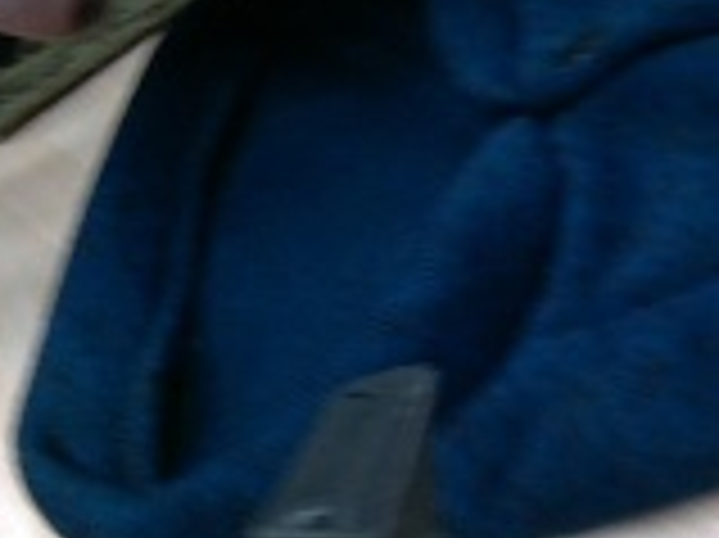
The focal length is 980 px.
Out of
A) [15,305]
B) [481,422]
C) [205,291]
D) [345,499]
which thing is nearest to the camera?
[345,499]

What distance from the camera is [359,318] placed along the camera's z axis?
22.4 centimetres

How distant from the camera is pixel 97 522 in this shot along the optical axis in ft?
0.683

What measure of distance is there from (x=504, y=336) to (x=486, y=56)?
0.316ft

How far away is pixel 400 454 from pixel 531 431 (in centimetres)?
9.7

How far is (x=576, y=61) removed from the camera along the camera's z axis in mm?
244

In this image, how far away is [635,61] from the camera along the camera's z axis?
237 mm

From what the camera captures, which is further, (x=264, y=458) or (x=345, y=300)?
(x=345, y=300)

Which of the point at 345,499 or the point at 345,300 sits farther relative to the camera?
the point at 345,300

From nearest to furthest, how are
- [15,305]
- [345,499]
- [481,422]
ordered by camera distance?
[345,499] < [481,422] < [15,305]

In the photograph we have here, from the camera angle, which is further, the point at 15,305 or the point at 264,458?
the point at 15,305

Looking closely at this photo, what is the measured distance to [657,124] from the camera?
8.80 inches

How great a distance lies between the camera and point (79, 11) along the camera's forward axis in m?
0.266

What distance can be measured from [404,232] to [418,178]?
2.0 centimetres

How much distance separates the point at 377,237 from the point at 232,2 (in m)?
0.105

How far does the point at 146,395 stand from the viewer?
23.3 cm

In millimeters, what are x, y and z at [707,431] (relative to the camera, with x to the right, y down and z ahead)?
(60, 28, 161)

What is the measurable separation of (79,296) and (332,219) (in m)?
0.065

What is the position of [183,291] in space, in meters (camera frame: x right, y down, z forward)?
(-0.043, 0.006, 0.257)

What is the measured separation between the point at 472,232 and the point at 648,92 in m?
0.058

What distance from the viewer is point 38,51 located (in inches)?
15.70

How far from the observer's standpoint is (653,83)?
0.229 m

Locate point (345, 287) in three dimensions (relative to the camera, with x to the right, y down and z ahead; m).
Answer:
(-0.002, 0.005, 0.236)
